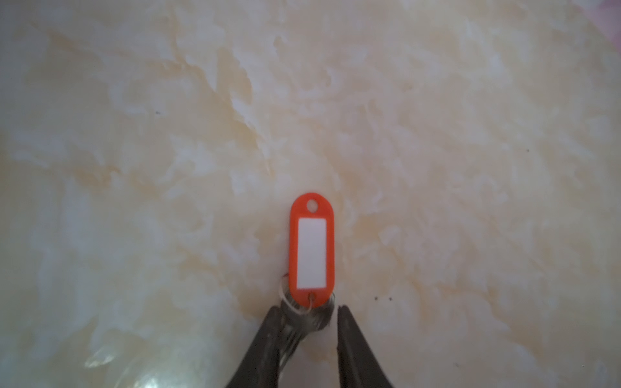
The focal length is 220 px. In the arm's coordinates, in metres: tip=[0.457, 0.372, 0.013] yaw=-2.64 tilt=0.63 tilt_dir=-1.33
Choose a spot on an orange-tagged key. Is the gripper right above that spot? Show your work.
Orange-tagged key: pixel (311, 262)
Where the gripper would land: (305, 317)
Gap right in the image: about 0.003 m
Gap up in the image: about 0.021 m
Image right, in the arm's axes = (cos(yaw), sin(yaw)) = (cos(-2.64), sin(-2.64)) = (-0.877, -0.481)
Image up, in the arm's axes = (-sin(yaw), cos(yaw)) = (0.481, -0.877)
Move = gap right * image right + gap up * image up = 0.003 * (-0.877, -0.481) + 0.021 * (0.481, -0.877) = (0.007, -0.020) m
Target = tip + move = (0.457, 0.372) + (0.007, -0.020) = (0.464, 0.352) m
Length of the move = sqrt(0.007^2 + (-0.020)^2) = 0.021 m
Lined up (within 0.02 m)? 0.021 >= 0.02, so no
